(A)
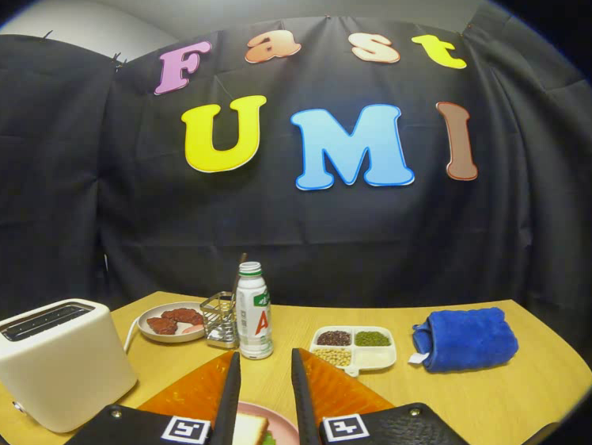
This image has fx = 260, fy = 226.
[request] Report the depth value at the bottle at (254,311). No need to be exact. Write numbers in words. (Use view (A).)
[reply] Four hundred three millimetres.
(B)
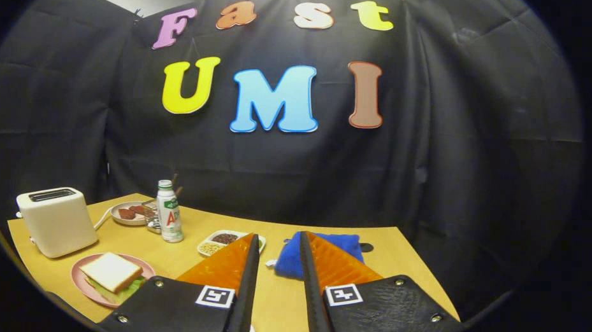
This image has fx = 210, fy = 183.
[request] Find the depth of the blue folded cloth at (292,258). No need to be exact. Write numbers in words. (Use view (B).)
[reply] Three hundred ninety-nine millimetres.
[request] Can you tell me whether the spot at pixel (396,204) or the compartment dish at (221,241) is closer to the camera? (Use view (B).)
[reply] The compartment dish at (221,241).
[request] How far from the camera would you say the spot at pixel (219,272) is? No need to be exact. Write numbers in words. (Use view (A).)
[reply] Eight hundred thirteen millimetres.
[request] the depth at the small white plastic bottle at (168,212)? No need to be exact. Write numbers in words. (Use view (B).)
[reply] Four hundred sixty-four millimetres.
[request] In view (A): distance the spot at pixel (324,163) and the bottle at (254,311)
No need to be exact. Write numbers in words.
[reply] Five hundred thirty-four millimetres.
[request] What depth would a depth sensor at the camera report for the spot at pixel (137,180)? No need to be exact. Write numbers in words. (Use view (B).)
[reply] Eight hundred seventy-three millimetres.
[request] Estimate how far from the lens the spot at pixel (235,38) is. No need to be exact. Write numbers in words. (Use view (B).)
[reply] Seven hundred sixty-nine millimetres.
